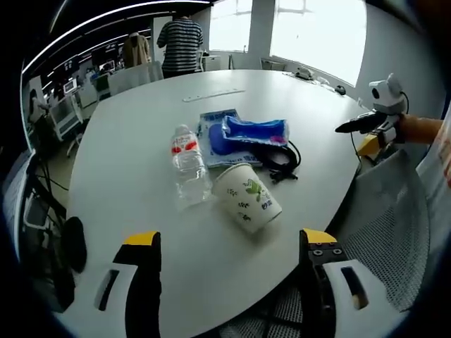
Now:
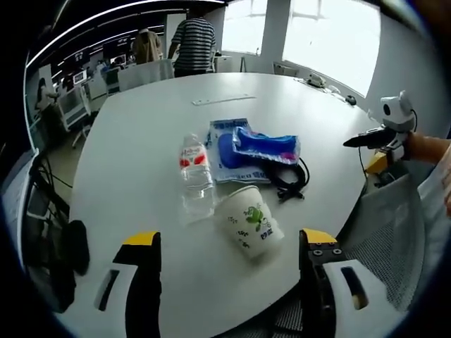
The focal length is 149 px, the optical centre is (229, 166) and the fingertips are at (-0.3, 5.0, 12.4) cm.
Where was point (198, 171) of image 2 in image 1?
[189, 155]
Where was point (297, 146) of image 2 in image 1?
[286, 130]
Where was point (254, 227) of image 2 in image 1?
[254, 198]
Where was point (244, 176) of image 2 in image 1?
[236, 160]
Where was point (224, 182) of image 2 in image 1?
[216, 165]
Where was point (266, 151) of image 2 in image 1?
[256, 136]
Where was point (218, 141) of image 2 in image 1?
[208, 132]
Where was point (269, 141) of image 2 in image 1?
[258, 127]
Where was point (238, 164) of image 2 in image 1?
[229, 150]
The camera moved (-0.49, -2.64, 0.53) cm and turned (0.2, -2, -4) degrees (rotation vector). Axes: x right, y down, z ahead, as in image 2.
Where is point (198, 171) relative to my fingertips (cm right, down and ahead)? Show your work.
Match in image 1: (189, 155)
Lens distortion: small
With the camera's turn undone = (189, 155) rotated by (-0.2, 2, 4) degrees = (195, 153)
Parallax in y = 153 - 171 = -18 px
Pixels from centre = 153 - 166 = -13 px
Depth = (focal length * move down - pixels from centre * move ahead) / parallax = (149 * (-2.64) - (-13) * 0.53) / (-18) = (-393.36 - (-6.89)) / (-18) = -386.47 / (-18) = 21.5 cm
Right of the camera: about -4.6 cm
Down from the camera: about 0.6 cm
Offset = (right, down, depth) - fingertips = (-4.6, 0.6, 21.5) - (-0.3, 5.0, 12.4) = (-4.3, -4.4, 9.1) cm
Between the fingers? no
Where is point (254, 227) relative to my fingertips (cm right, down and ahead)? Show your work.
Match in image 1: (254, 198)
Lens distortion: too large to triangulate
Estimated depth: about 16.0 cm
Right of the camera: about 2.8 cm
Down from the camera: about 7.0 cm
Offset = (right, down, depth) - fingertips = (2.8, 7.0, 16.0) - (-0.3, 5.0, 12.4) = (3.1, 2.0, 3.6) cm
Between the fingers? no
